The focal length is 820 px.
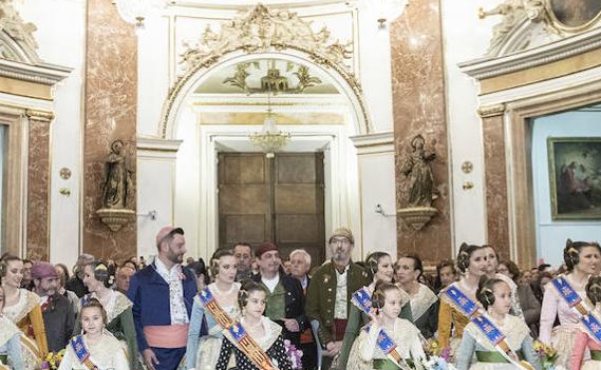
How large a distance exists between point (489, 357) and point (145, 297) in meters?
2.27

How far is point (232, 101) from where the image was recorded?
15.9 meters

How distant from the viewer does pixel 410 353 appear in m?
4.56

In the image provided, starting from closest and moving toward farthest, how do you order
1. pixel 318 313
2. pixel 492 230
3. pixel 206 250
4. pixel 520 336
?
1. pixel 520 336
2. pixel 318 313
3. pixel 492 230
4. pixel 206 250

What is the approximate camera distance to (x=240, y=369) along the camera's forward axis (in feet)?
14.6

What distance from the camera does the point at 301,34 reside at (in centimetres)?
1291

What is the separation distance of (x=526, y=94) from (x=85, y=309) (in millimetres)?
8095

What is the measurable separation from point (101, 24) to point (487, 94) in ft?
18.4

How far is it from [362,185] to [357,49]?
2098 millimetres

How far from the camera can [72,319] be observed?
552 centimetres

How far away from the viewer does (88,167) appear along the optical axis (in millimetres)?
11634

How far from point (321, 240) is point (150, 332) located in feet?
33.1

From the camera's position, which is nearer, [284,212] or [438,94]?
[438,94]

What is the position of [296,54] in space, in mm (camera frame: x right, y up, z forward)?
(-90, 2034, 12906)

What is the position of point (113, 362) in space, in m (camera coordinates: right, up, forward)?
(-1.06, -1.01, 4.54)

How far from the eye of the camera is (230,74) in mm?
15236

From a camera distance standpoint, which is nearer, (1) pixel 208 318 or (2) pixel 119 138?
(1) pixel 208 318

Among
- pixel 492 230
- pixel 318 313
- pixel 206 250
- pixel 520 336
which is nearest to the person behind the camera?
pixel 520 336

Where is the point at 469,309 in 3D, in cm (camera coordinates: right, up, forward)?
(97, -73, 497)

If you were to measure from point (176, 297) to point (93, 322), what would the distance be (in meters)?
1.01

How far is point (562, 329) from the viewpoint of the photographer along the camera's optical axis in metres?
5.39

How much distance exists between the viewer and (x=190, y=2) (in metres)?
12.8
